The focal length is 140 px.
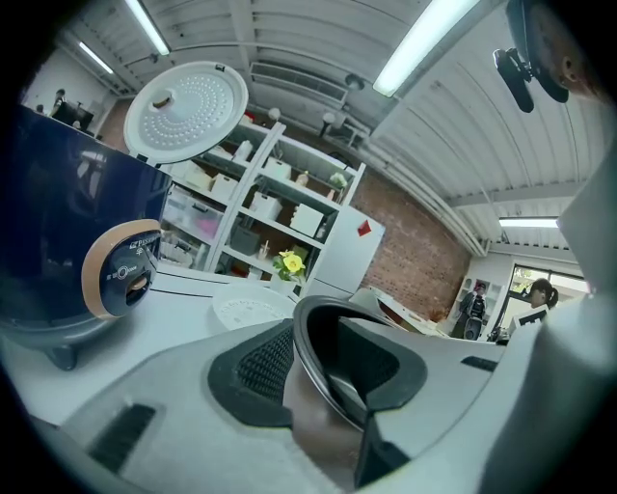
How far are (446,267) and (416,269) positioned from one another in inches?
38.87

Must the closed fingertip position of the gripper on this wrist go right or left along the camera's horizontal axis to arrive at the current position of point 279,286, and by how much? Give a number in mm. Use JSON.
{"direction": "left", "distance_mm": 124}

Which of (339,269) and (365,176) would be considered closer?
(339,269)

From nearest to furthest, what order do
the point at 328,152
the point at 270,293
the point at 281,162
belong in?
the point at 270,293 < the point at 281,162 < the point at 328,152

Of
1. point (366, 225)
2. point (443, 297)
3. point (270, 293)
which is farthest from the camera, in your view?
point (443, 297)

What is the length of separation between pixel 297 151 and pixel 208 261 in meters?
1.459

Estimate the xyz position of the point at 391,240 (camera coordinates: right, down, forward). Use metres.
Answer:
(1.257, -0.105, 2.205)

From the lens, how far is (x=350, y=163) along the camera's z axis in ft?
4.663

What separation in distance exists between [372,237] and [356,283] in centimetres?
52.4

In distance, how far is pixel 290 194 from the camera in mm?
1675

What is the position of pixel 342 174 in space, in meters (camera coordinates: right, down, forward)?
(0.307, -0.796, 1.472)

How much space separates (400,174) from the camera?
6.067ft

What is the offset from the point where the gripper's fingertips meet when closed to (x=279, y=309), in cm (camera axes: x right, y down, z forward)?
(-11.0, 12.6, 28.5)

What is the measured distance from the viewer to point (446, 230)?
2407 millimetres

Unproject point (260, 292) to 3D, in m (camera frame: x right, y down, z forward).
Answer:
(-0.148, 0.126, 0.378)

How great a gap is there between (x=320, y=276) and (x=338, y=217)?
61.8cm

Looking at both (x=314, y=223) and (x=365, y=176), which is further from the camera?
(x=365, y=176)

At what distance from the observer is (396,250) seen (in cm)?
223.3

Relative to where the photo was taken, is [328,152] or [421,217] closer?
[328,152]

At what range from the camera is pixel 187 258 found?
108.3 centimetres

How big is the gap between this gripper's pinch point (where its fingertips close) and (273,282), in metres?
0.394

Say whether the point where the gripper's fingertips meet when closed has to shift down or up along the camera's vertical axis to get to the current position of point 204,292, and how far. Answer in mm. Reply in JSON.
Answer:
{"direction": "down", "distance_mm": 58}

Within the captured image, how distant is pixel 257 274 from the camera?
1.433 m

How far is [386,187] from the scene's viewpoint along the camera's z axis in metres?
2.128

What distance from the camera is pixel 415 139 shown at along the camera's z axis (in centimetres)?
147.0

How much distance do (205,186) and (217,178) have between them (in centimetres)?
14.6

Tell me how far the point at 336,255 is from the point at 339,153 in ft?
3.515
